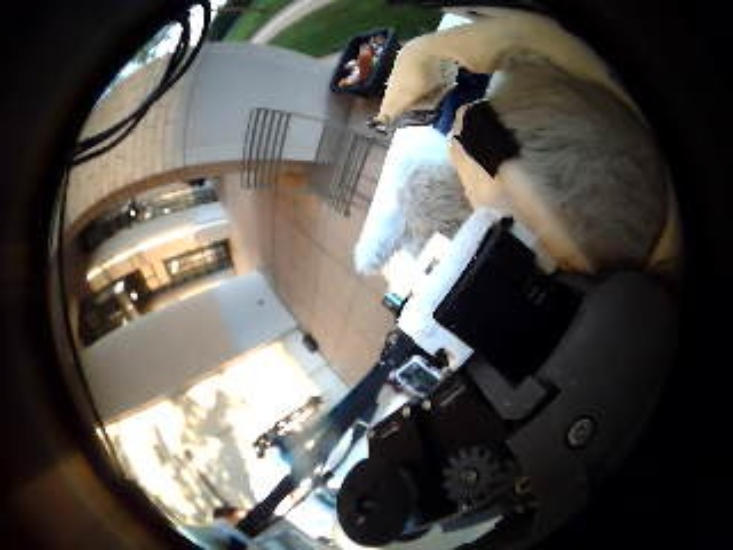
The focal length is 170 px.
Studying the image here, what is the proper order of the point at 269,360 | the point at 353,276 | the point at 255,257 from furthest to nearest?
the point at 255,257, the point at 269,360, the point at 353,276

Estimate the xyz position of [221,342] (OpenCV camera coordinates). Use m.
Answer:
(-2.587, 1.304, 2.420)

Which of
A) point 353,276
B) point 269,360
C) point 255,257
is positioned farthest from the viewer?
point 255,257

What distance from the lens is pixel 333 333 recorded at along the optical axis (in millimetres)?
2415

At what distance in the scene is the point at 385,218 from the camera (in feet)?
1.269

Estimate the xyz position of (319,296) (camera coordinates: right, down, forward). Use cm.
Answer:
(-60.9, 35.9, 232.3)

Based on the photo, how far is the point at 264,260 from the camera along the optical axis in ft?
11.281

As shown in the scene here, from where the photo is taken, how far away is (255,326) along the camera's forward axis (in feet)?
9.642

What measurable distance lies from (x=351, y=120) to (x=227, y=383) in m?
3.831

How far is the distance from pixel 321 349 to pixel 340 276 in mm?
1768

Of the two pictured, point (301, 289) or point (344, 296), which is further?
point (301, 289)

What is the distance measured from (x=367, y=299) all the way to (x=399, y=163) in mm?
1486

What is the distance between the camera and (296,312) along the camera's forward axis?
311.1cm

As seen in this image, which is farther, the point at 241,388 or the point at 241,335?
the point at 241,335

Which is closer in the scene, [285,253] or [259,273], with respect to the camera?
[285,253]

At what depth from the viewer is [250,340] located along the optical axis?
2700mm

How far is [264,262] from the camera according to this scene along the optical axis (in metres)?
3.478

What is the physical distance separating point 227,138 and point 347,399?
1525 millimetres

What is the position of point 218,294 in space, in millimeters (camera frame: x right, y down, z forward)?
(-3266, 537, 3161)

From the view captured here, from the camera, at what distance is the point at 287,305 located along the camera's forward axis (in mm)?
3336

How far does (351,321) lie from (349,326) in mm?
107

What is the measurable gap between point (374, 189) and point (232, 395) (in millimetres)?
3427

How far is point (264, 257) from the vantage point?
11.151 feet
